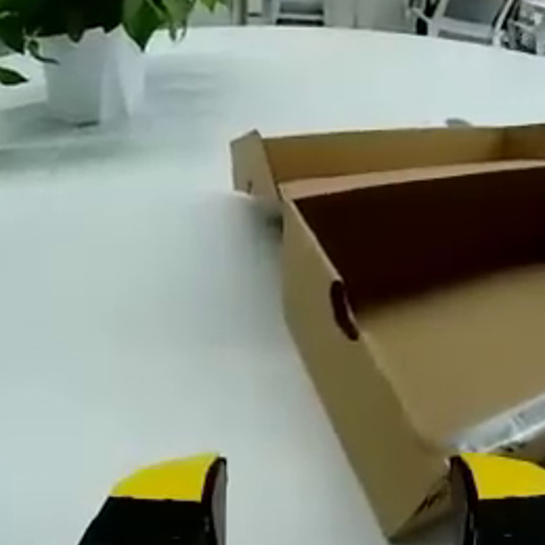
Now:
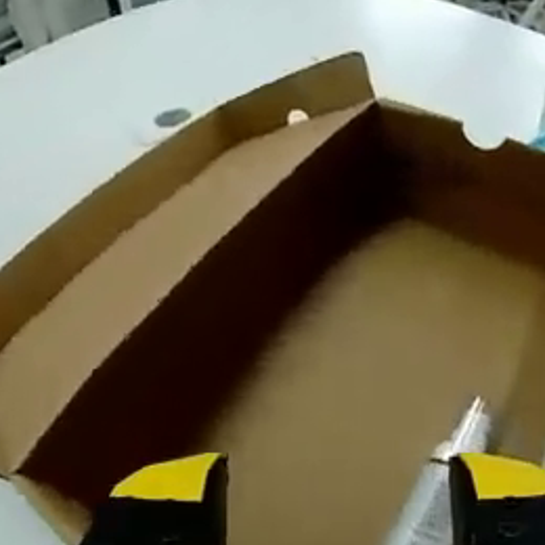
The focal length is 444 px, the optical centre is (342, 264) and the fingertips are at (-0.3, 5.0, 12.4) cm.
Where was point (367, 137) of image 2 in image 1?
out of view
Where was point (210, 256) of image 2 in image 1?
[460, 181]
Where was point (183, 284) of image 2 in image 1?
[436, 182]
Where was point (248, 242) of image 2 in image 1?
[488, 200]
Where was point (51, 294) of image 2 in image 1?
[330, 174]
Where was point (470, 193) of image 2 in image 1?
out of view
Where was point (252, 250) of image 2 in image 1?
[488, 210]
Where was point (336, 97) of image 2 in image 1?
out of view
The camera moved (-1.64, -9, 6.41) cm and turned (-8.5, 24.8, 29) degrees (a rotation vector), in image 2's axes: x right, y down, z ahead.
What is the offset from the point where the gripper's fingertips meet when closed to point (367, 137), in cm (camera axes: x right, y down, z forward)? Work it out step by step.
In image 1: out of view, so can't triangulate
Depth by eye ≈ 28.6 cm
Right of the camera ≈ 1.7 cm
Down from the camera ≈ -8.5 cm
Offset = (right, down, depth) − fingertips = (1.7, -8.5, 28.6) − (-0.3, 5.0, 12.4) = (2.0, -13.5, 16.2) cm
Would the fingertips close on that exact spot? no
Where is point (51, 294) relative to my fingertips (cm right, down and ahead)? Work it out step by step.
In image 1: (330, 174)
Lens distortion: noticeable, but triangulation still works here
With the camera's turn undone = (330, 174) rotated by (8.5, -24.8, -29) degrees = (54, 162)
Disparity in y = 162 − 294 = -132 px
Pixels from centre = 162 − 264 = -102 px
Depth = (focal length × move down − pixels from centre × move ahead) ÷ disparity = (444 × (-9) − (-102) × 6.41) ÷ (-132) = (-3996 − (-653.82)) ÷ (-132) = -3342.18 ÷ (-132) = 25.3 cm
Right of the camera ≈ -19.7 cm
Down from the camera ≈ 2.0 cm
Offset = (right, down, depth) − fingertips = (-19.7, 2.0, 25.3) − (-0.3, 5.0, 12.4) = (-19.4, -3.0, 12.9) cm
Would the fingertips close on that exact spot? no
